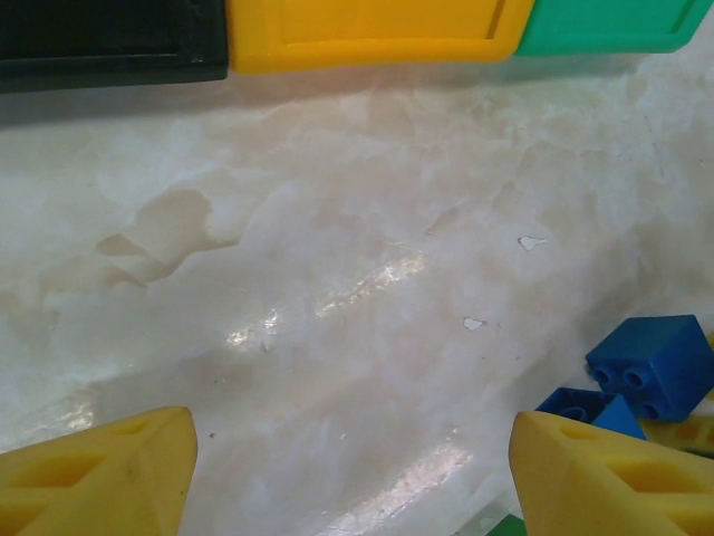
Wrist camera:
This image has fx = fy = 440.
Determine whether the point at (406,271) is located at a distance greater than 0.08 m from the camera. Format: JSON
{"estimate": true}
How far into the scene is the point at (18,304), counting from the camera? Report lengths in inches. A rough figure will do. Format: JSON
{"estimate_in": 5}
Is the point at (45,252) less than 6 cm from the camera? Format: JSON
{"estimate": false}
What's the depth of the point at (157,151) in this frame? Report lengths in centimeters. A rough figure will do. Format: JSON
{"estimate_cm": 16}
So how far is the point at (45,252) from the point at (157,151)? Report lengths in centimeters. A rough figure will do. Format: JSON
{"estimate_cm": 5}
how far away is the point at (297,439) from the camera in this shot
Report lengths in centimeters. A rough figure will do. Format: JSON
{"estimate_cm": 16}
